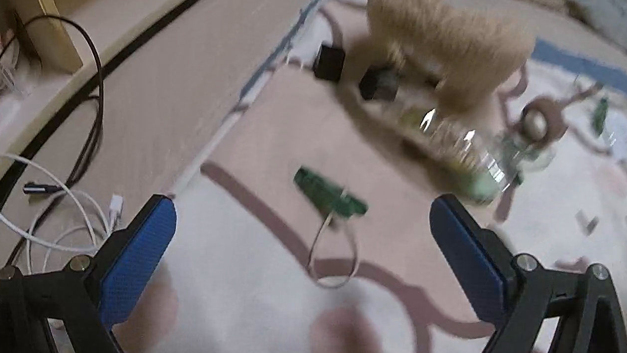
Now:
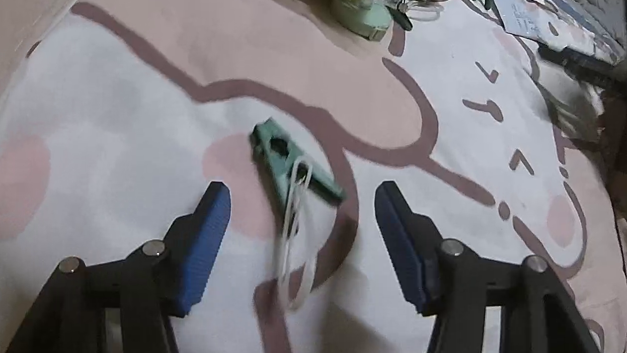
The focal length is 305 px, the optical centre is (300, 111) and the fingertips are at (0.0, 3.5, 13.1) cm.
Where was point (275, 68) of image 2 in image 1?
[386, 246]
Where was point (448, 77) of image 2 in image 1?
[546, 238]
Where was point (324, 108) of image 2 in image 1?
[422, 286]
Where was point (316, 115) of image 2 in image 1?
[413, 293]
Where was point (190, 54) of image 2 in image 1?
[311, 230]
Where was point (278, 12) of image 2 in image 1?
[395, 184]
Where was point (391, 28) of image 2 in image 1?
[501, 188]
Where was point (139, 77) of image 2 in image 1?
[262, 248]
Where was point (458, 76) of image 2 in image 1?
[556, 235]
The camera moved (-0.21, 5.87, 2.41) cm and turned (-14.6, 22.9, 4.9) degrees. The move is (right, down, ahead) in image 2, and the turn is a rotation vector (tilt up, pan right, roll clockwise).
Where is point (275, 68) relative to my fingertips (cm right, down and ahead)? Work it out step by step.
In image 1: (386, 246)
Lens distortion: too large to triangulate
Estimated depth ≈ 16.7 cm
Right of the camera = (x - centre x) × depth / focal length = (275 - 300) × 16.7 / 305 = -1.4 cm
Down from the camera = (y - centre y) × depth / focal length = (68 - 111) × 16.7 / 305 = -2.4 cm
From the fingertips = (right, down, depth) - fingertips = (-1.4, -2.4, 16.7) - (0.0, 3.5, 13.1) = (-1.4, -5.9, 3.6) cm
Between the fingers? no
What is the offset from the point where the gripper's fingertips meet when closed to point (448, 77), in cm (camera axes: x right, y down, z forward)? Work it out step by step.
In image 1: (546, 238)
Lens distortion: too large to triangulate
Estimated depth ≈ 21.6 cm
Right of the camera ≈ 11.5 cm
Down from the camera ≈ -2.6 cm
From the fingertips = (right, down, depth) - fingertips = (11.5, -2.6, 21.6) - (0.0, 3.5, 13.1) = (11.5, -6.1, 8.5) cm
Between the fingers? no
